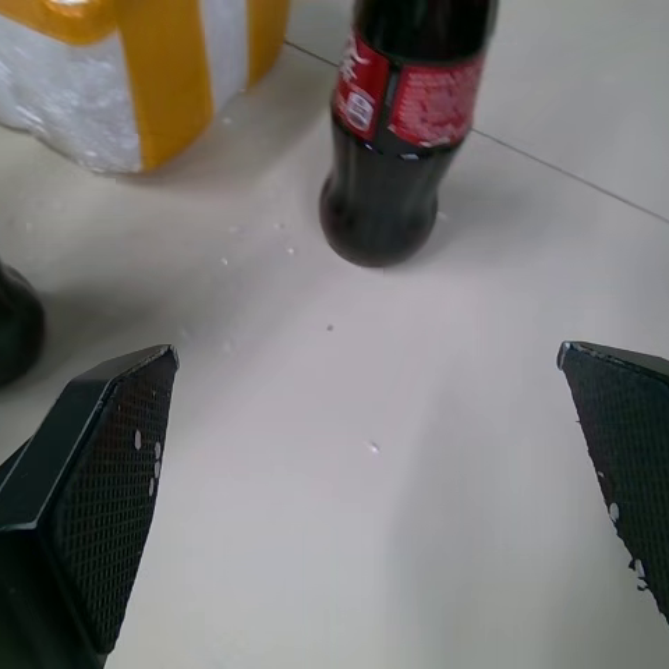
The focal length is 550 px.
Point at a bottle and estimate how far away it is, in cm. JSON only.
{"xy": [403, 101], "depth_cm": 19.2}
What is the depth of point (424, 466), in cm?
23.2
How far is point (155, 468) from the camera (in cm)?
8.6
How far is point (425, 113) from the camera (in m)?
0.196
